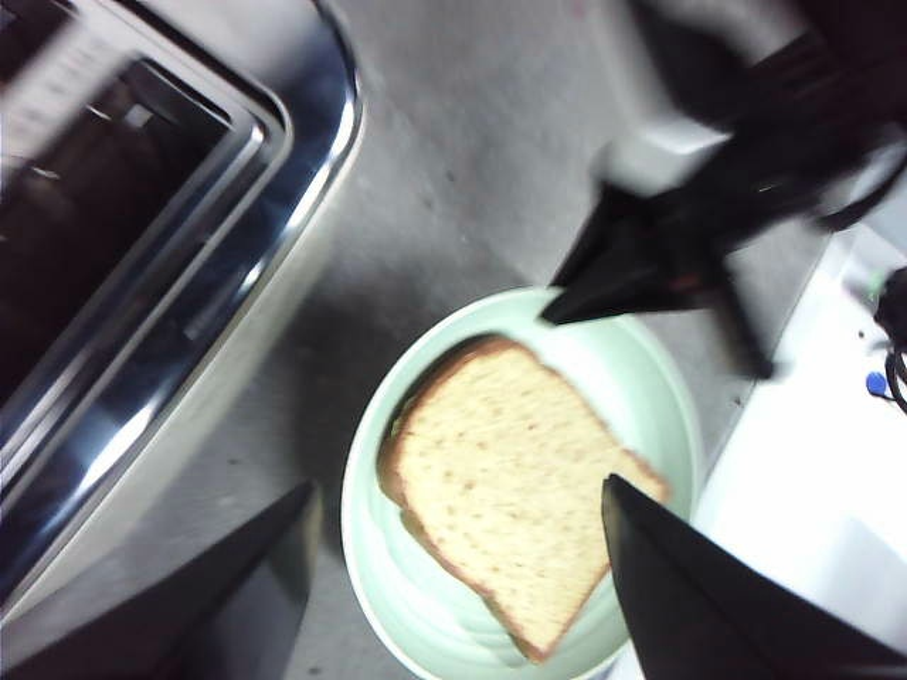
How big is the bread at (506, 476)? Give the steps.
Physical size ≈ 12.7 cm
Opposite edges: (419, 387), (602, 576)
Size in pixels = √((602 − 419)² + (576 − 387)²) = 263 px
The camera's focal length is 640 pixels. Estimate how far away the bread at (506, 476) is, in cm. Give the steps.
Depth = focal length × physical size ÷ size in pixels = 640 × 12.7 ÷ 263 = 30.9 cm
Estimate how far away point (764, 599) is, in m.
0.08
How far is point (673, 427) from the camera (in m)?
0.34
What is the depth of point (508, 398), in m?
0.31
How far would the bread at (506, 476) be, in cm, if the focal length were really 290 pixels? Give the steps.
Depth = focal length × physical size ÷ size in pixels = 290 × 12.7 ÷ 263 = 14.0 cm
